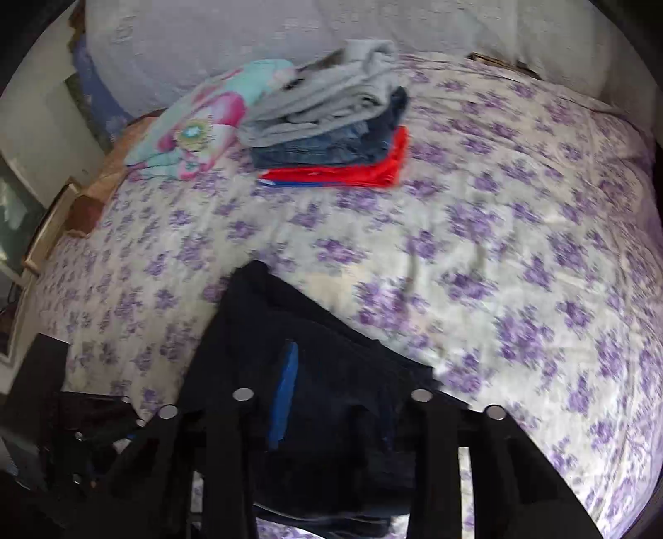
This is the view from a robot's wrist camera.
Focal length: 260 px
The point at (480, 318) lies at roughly 23.4 centimeters from the camera.
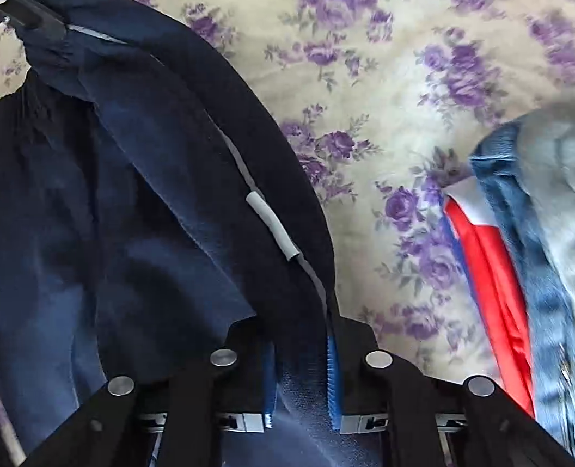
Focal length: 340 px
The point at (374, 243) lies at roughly 16.4 centimeters from the camera.
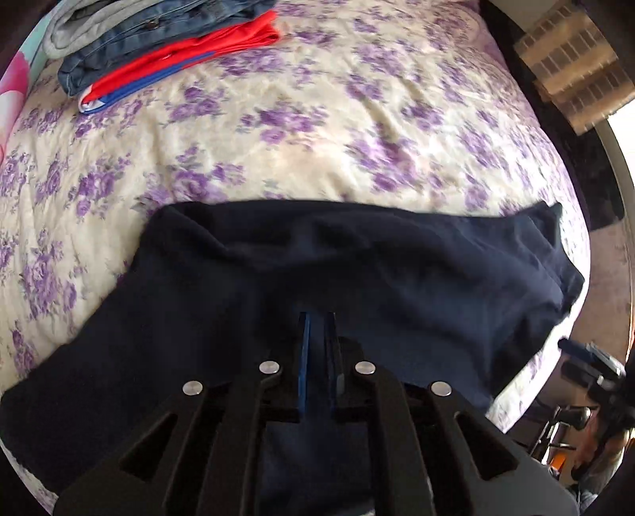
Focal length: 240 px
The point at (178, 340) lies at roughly 13.1 centimeters from the camera.
